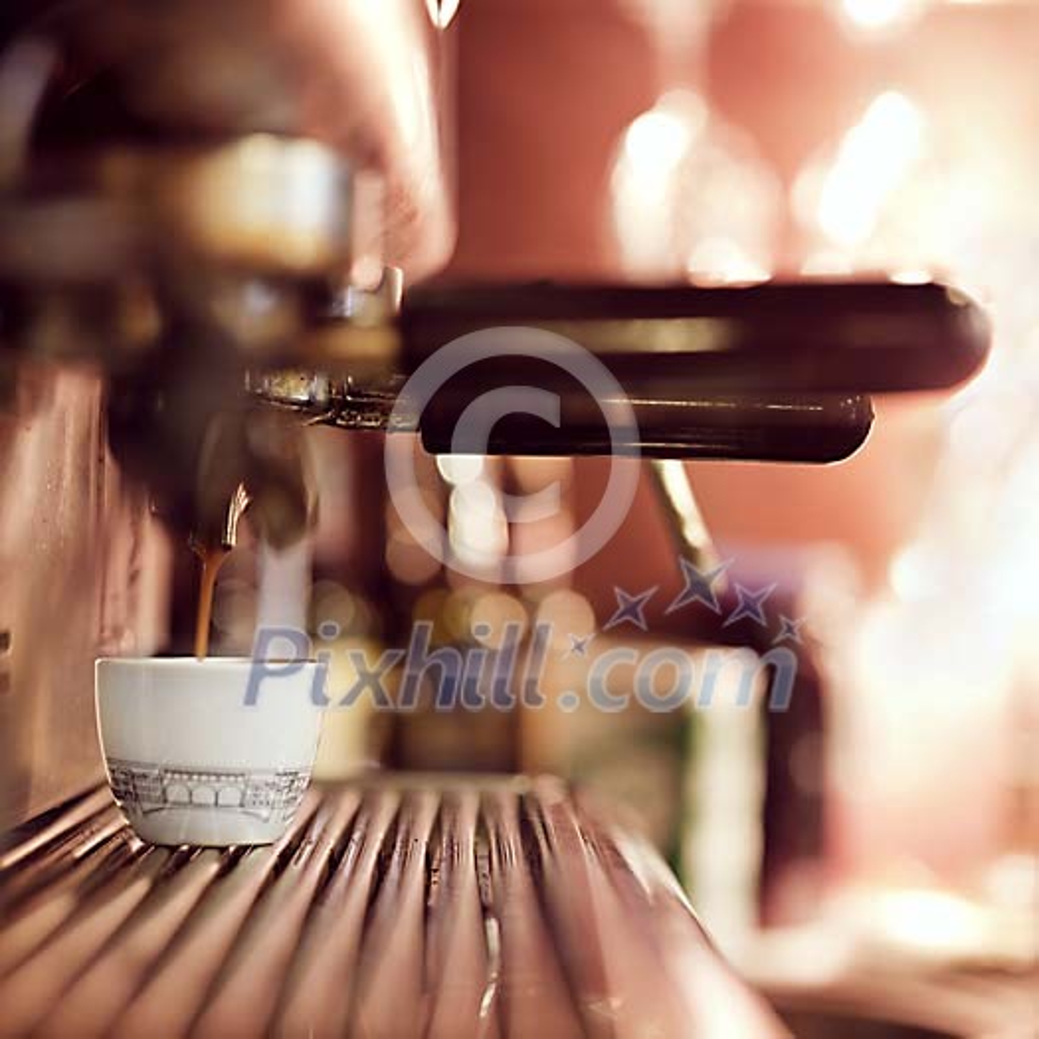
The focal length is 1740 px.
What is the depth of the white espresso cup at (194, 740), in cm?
54.2
